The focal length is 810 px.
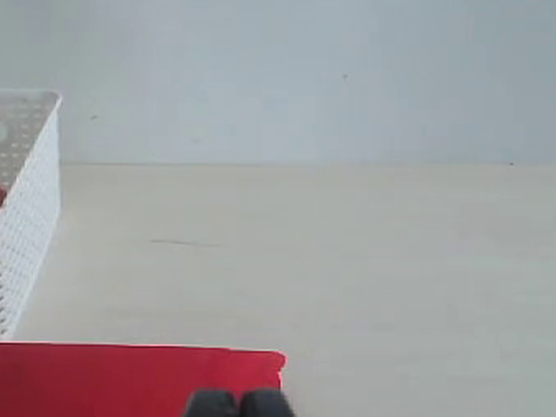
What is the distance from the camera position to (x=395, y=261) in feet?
1.860

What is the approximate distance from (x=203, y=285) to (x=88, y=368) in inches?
4.99

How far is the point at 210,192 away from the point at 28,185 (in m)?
0.191

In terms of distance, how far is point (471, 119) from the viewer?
2.293ft

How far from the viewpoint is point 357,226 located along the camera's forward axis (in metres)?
0.609

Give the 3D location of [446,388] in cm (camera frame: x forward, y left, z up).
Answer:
(44.7, -9.1, -9.8)

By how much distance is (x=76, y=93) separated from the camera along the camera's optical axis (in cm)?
67.3

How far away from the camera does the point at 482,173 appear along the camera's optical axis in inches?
27.48

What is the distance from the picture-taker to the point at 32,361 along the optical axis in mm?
423

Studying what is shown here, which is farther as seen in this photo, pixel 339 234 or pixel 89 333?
pixel 339 234

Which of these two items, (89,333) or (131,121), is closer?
(89,333)

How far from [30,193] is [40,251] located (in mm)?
57

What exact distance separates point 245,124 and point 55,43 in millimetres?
169

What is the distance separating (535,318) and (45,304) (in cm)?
30.4

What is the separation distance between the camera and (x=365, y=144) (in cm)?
70.7

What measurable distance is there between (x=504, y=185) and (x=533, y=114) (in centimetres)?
6.9

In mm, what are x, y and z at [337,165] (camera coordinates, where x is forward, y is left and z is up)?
(709, -51, 37)

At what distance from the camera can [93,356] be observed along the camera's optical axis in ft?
1.398

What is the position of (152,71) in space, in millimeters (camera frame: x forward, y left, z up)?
(667, 103, 113)

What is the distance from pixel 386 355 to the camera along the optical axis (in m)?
0.470

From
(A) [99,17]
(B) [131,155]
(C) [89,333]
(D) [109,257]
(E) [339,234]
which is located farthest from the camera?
(B) [131,155]

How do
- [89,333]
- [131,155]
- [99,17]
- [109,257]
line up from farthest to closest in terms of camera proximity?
[131,155]
[99,17]
[109,257]
[89,333]

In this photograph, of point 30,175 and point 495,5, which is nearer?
point 30,175
